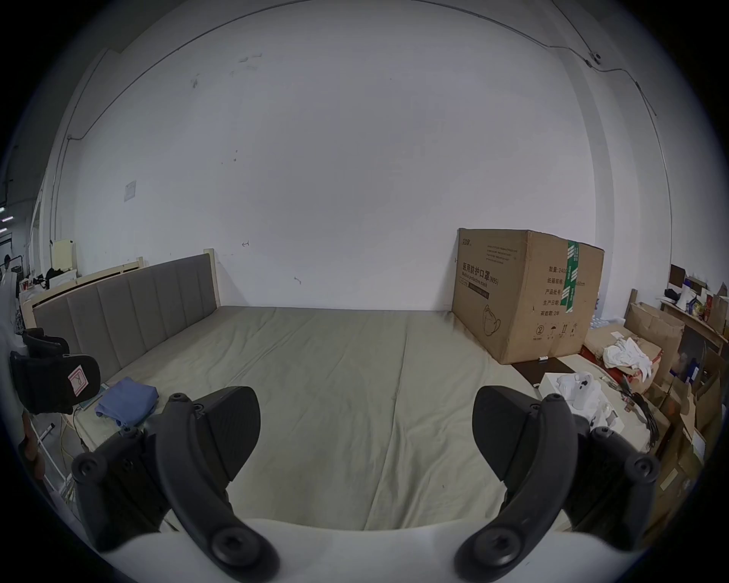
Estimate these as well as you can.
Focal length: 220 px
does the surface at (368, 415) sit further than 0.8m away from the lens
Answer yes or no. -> No.
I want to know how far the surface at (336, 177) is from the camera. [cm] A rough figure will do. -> 106cm.
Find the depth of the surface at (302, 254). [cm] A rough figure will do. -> 118cm.
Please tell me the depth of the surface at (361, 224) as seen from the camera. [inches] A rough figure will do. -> 45in.
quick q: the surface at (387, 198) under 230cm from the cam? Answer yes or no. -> Yes.
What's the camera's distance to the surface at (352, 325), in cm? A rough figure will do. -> 102cm.
